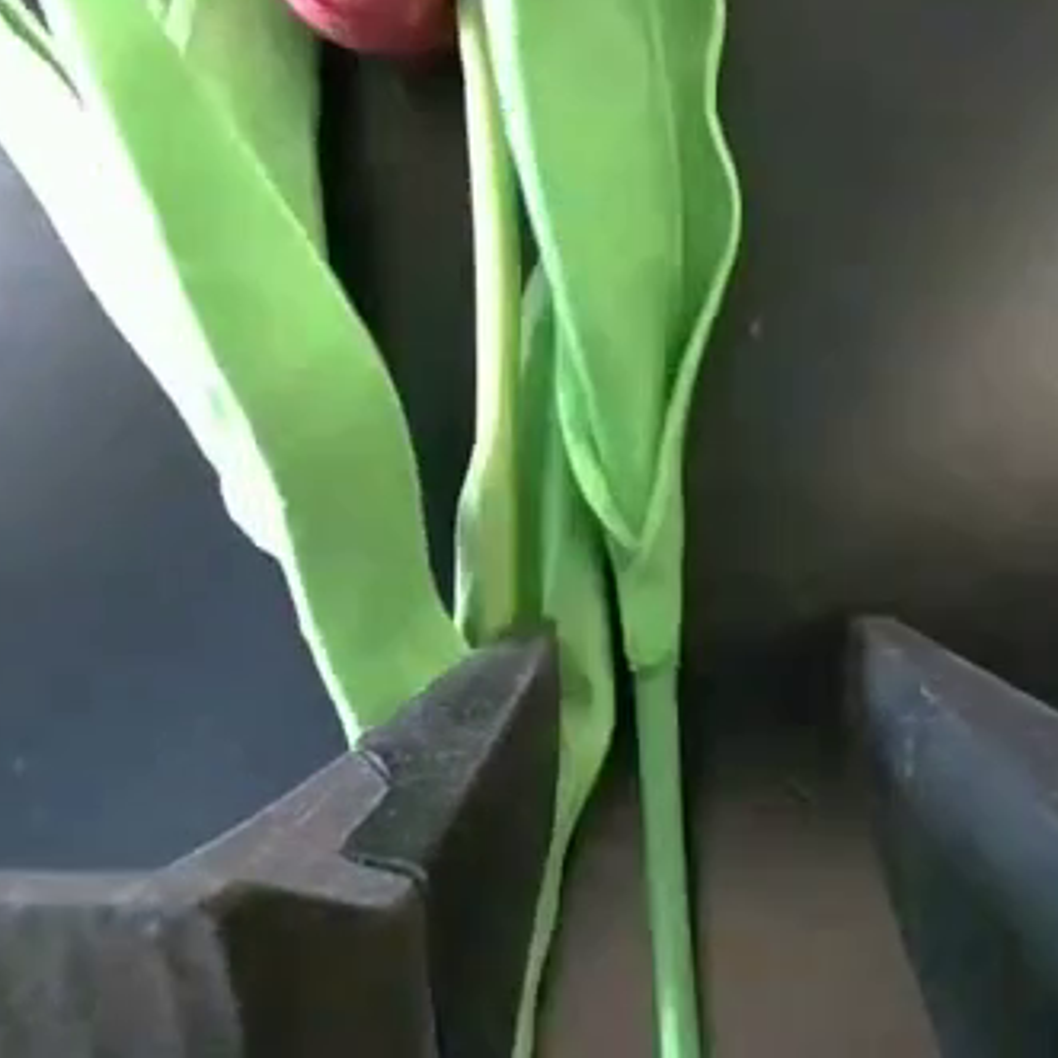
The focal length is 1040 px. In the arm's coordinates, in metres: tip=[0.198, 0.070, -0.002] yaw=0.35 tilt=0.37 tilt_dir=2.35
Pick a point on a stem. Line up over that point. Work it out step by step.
Stem: pixel (653, 679)
Where the gripper would land: (720, 663)
Gap right in the image ≈ -0.008 m
Gap up in the image ≈ -0.001 m
Image right, in the arm's axes = (cos(yaw), sin(yaw)) = (cos(0.35), sin(0.35)) = (0.939, 0.343)
Image up, in the arm's axes = (-sin(yaw), cos(yaw)) = (-0.343, 0.939)
Move = gap right · image right + gap up · image up = -0.008 · (0.939, 0.343) + (-0.001) · (-0.343, 0.939) = (-0.007, -0.004) m
Target = tip + move = (0.198, 0.070) + (-0.007, -0.004) = (0.191, 0.066) m
Length of the move = √((-0.007)² + (-0.004)²) = 0.008 m
Lined up already (within 0.02 m)? 0.008 < 0.02, so yes
